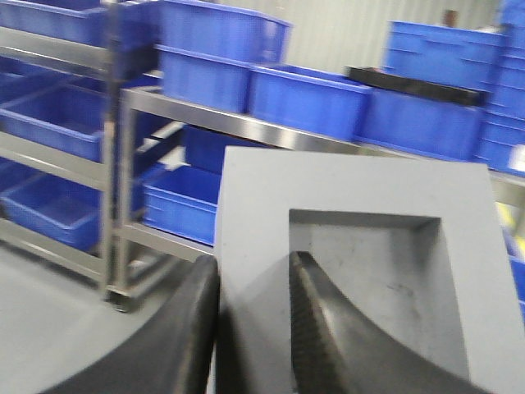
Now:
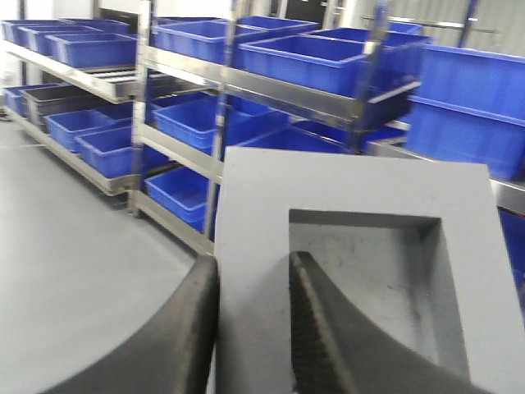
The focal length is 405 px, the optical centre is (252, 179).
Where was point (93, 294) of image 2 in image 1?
out of view
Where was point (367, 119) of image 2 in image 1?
[122, 68]
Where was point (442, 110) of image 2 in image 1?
[185, 57]
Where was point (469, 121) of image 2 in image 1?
[206, 65]
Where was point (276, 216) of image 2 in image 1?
moved
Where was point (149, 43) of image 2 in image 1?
out of view
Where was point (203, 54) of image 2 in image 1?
out of view
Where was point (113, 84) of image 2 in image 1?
out of view
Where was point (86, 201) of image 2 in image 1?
out of view
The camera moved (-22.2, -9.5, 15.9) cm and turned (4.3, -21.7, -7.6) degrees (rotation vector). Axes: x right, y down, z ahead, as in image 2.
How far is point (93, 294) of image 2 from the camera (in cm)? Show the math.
Match in image 1: out of view, so can't triangulate
Depth by eye ≈ 174.1 cm
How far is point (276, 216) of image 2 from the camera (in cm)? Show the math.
Match in image 1: it moved, so can't triangulate
Depth by eye ≈ 13.1 cm
